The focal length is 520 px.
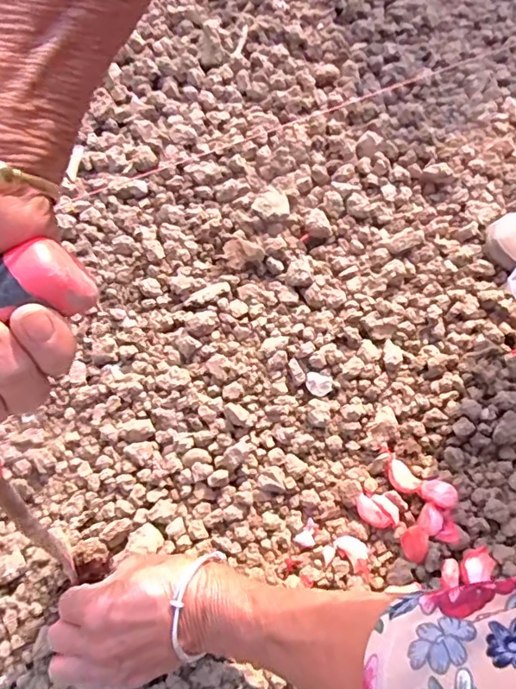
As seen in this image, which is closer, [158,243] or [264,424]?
[264,424]

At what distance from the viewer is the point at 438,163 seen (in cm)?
56.5

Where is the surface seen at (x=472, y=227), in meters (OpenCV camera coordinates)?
(0.220, -0.120, 0.529)

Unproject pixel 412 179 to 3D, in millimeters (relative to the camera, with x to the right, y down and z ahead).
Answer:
(169, -182, 568)

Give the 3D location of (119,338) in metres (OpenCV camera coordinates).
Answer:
(-0.127, -0.005, 0.475)

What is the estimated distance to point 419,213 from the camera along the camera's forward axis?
546mm

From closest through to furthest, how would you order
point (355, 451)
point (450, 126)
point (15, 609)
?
1. point (15, 609)
2. point (355, 451)
3. point (450, 126)

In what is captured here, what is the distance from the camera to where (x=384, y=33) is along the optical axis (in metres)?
0.660

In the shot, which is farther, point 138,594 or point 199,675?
point 199,675

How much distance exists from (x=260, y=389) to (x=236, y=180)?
0.233m

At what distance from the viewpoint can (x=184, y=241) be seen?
52.4 cm

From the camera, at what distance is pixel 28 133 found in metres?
0.164

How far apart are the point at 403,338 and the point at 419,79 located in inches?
13.95

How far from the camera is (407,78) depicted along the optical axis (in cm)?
63.0

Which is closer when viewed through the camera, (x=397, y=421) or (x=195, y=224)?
(x=397, y=421)

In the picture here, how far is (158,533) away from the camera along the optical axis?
0.409 meters

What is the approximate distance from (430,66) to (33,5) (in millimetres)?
604

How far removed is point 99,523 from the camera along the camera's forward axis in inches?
16.39

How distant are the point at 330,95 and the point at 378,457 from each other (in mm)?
426

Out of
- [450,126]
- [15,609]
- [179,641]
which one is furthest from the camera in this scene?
[450,126]

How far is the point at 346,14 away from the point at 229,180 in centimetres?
32.3

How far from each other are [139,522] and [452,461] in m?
0.263

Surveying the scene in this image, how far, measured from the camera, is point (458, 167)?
56.0cm
